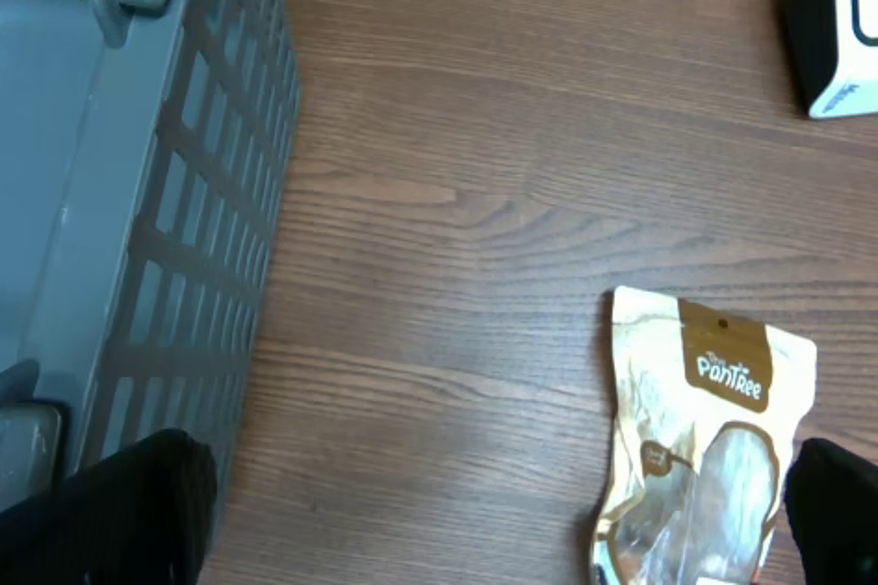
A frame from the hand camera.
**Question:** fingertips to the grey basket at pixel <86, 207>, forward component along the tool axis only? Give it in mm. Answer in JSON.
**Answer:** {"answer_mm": 69}

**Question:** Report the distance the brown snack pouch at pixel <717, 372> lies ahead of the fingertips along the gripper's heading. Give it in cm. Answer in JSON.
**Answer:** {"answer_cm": 23.1}

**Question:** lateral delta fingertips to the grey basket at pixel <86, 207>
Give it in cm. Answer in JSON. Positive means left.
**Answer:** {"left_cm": 10.2}

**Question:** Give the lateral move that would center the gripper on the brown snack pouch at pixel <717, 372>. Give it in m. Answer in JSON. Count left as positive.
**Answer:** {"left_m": -0.137}

